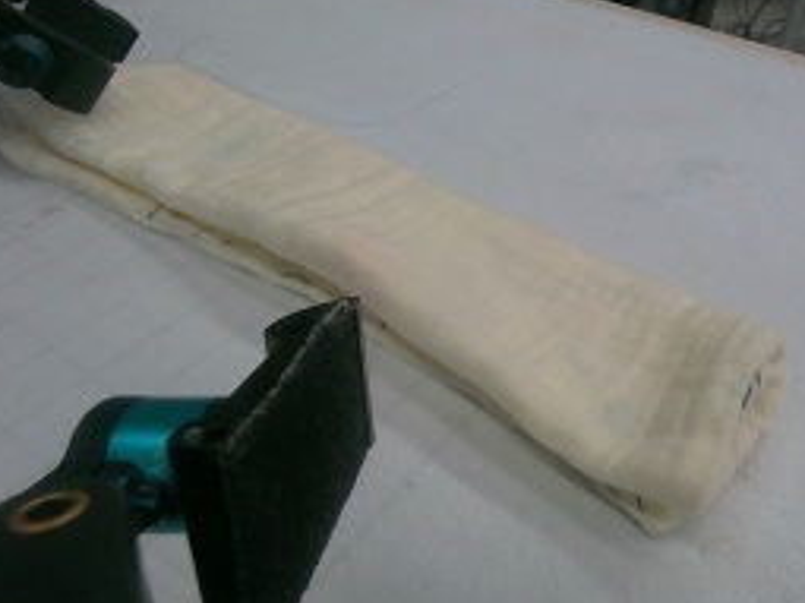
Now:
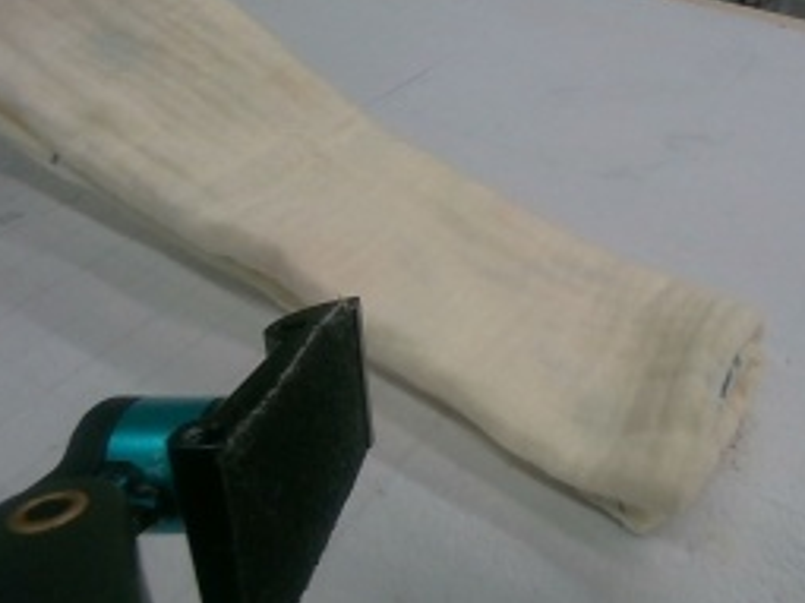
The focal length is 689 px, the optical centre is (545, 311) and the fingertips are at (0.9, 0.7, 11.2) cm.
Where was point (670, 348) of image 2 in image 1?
[695, 362]
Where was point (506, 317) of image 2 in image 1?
[541, 323]
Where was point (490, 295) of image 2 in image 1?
[519, 300]
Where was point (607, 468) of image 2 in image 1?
[631, 465]
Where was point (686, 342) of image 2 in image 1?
[711, 356]
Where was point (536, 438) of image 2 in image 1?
[565, 432]
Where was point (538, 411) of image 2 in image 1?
[568, 409]
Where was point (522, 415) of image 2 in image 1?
[553, 410]
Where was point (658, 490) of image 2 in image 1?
[679, 488]
